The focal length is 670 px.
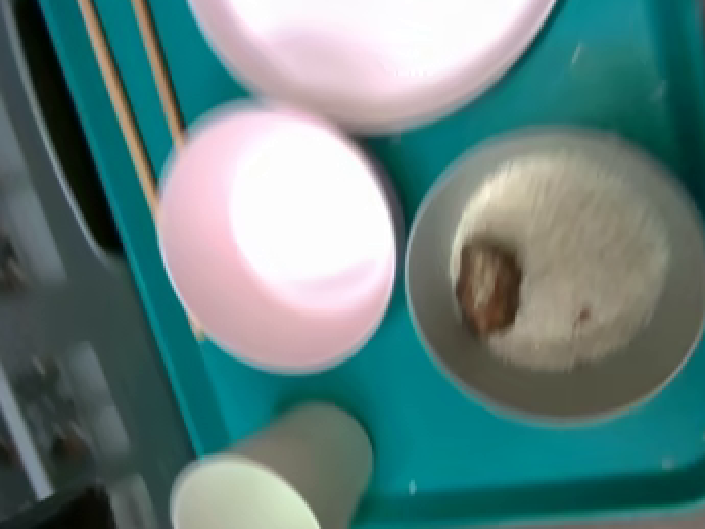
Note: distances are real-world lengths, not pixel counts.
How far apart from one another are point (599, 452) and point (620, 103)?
16.5 cm

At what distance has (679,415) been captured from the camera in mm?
290

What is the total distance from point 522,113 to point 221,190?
15.0cm

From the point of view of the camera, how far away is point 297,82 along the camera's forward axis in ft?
1.056

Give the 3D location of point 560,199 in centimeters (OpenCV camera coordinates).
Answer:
(9.0, -2.8, 27.9)

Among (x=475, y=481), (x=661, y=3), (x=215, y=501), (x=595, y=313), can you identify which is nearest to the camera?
(x=661, y=3)

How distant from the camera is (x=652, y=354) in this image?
0.262 meters

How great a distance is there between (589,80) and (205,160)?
17.5 cm

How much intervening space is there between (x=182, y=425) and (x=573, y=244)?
24.9 cm

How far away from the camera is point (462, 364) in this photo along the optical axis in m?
0.294

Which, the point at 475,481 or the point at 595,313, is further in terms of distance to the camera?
the point at 475,481

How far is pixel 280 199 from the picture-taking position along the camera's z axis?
13.45 inches

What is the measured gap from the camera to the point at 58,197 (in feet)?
1.185

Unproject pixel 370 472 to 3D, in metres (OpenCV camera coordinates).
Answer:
(0.011, 0.115, 0.365)

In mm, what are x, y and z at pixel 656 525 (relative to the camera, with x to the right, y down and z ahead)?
(151, 130, 310)

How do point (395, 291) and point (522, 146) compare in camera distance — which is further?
point (395, 291)

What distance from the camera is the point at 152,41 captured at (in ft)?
1.162

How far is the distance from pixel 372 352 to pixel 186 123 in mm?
154

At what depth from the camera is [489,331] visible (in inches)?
11.81

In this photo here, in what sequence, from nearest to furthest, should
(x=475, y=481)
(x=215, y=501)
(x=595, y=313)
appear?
1. (x=595, y=313)
2. (x=215, y=501)
3. (x=475, y=481)

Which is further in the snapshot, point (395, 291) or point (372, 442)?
point (372, 442)

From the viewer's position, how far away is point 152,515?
37.2 cm

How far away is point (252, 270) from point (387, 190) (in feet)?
0.329
